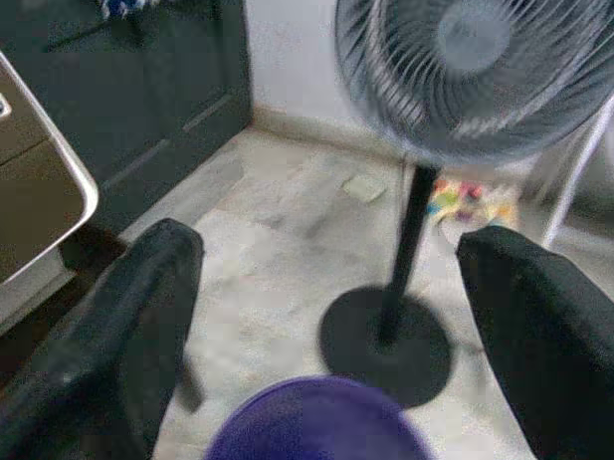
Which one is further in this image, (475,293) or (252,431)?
(252,431)

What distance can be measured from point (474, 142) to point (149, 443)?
0.409 m

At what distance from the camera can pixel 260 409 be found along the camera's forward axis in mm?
514

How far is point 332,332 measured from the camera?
2.904 ft

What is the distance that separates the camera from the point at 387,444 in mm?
513

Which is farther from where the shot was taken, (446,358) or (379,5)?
(446,358)

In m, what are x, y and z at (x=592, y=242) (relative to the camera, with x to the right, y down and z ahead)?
(0.640, 0.028, 0.915)

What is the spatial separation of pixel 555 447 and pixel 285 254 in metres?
1.003

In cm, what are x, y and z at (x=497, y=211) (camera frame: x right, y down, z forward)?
(53.8, -5.2, 115.2)

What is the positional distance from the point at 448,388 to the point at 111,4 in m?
1.048

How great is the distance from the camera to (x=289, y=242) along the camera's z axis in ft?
3.596

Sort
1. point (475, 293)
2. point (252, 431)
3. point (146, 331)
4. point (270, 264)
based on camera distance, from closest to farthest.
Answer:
point (146, 331) < point (475, 293) < point (252, 431) < point (270, 264)

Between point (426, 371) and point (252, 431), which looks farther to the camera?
point (426, 371)

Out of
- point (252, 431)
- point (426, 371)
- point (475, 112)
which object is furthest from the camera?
point (426, 371)

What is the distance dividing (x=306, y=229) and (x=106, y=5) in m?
0.693

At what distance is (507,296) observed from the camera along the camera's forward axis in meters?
0.081

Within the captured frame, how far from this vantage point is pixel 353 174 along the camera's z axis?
129.6cm

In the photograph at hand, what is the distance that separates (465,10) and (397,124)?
0.119 metres

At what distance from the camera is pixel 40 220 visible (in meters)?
0.380

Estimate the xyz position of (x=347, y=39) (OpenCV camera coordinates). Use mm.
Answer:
(40, -187, 396)

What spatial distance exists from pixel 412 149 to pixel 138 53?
0.858 m

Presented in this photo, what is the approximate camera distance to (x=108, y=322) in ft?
0.197

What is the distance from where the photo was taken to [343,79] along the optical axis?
1.362ft
